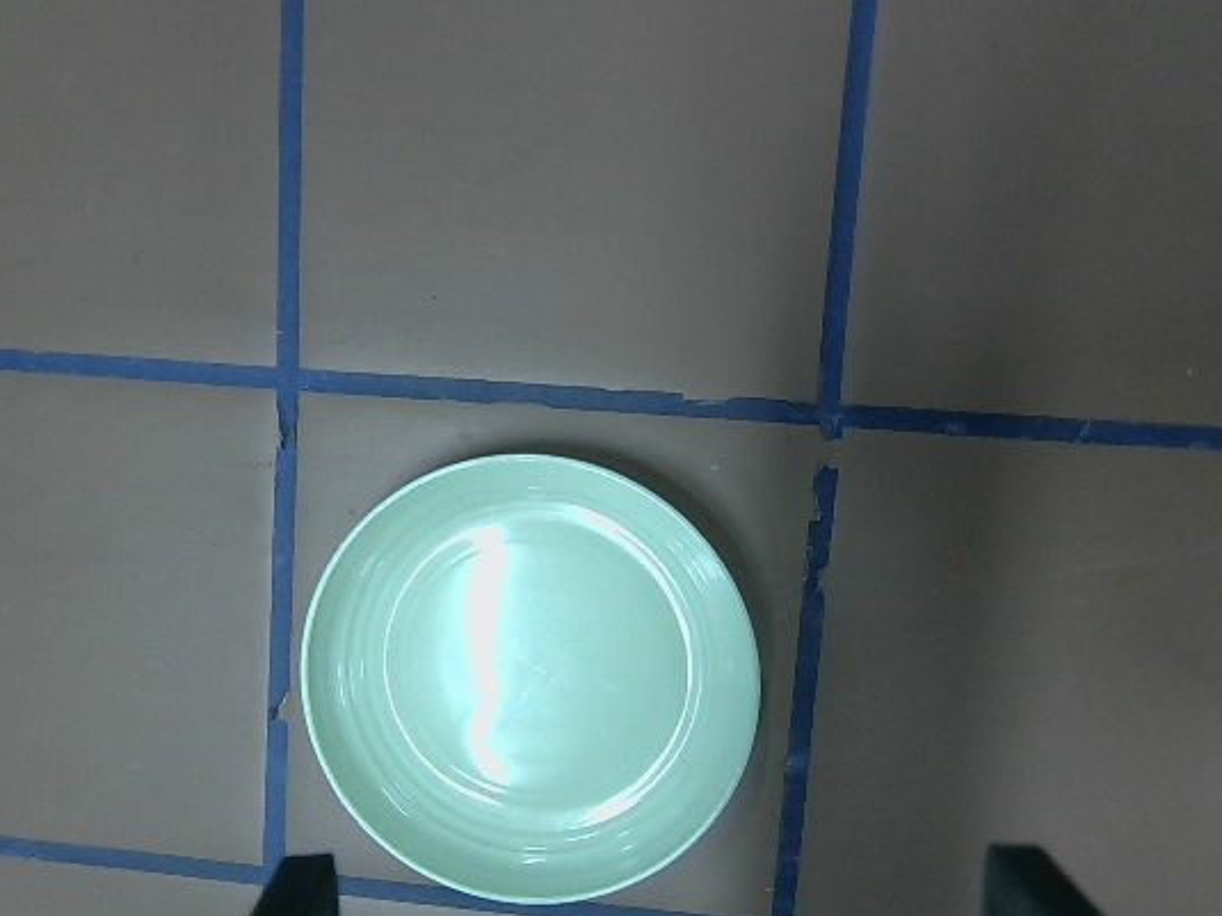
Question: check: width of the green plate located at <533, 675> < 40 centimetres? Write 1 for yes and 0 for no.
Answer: 1

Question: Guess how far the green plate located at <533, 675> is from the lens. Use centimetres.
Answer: 48 centimetres.

